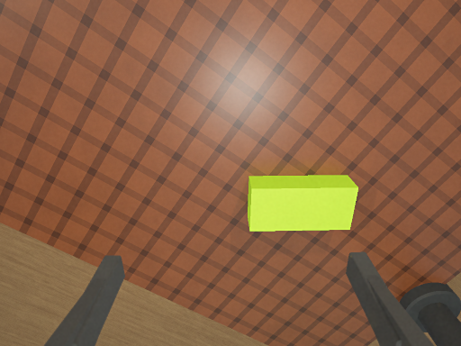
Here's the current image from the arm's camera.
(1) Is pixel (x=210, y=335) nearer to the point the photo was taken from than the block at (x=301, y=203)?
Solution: No.
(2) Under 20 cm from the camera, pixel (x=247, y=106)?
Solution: No.
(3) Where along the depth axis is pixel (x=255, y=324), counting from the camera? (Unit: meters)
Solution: ~0.508 m.
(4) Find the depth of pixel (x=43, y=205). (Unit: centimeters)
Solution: ~40.0 cm.
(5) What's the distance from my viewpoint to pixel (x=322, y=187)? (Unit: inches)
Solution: ~14.4 in.
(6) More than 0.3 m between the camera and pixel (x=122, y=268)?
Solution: No.
